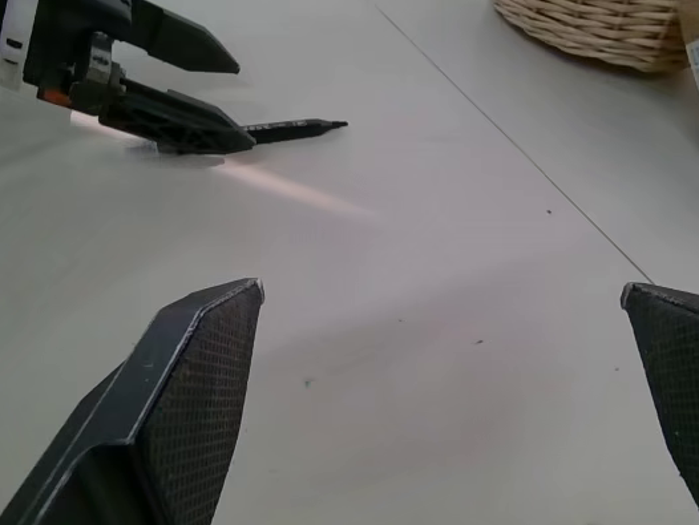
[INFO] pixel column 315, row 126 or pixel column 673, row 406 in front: pixel column 673, row 406
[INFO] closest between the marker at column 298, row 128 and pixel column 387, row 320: pixel column 387, row 320
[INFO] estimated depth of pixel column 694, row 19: 34.8 centimetres
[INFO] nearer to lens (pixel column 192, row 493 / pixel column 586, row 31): pixel column 192, row 493
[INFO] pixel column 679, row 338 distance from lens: 8.1 centimetres
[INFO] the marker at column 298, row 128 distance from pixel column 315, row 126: 1.2 centimetres
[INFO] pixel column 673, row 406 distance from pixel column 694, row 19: 37.3 centimetres
